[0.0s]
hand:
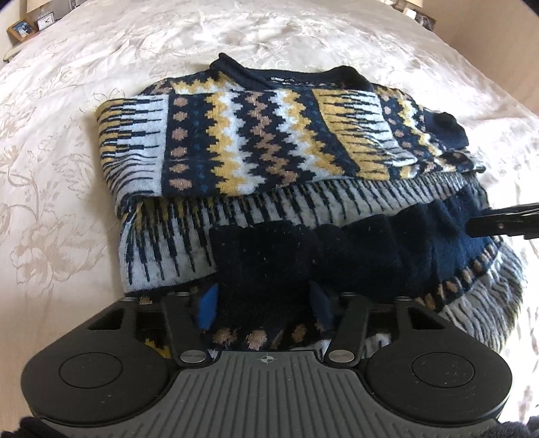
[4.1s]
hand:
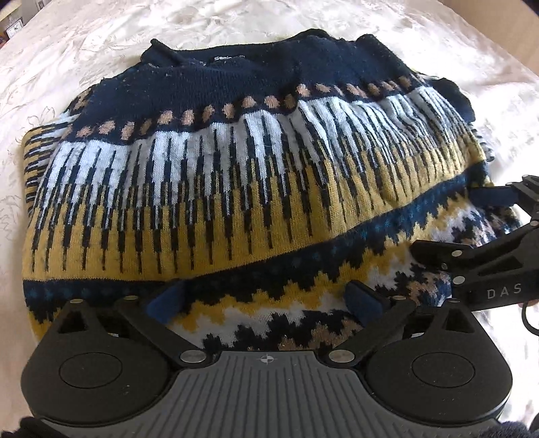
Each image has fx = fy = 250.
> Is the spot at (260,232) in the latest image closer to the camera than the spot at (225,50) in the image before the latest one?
yep
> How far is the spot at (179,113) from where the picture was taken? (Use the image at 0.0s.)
approx. 18.1 centimeters
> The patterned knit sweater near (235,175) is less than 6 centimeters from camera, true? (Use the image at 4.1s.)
nope
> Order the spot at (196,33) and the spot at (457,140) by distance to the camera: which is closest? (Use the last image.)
the spot at (457,140)
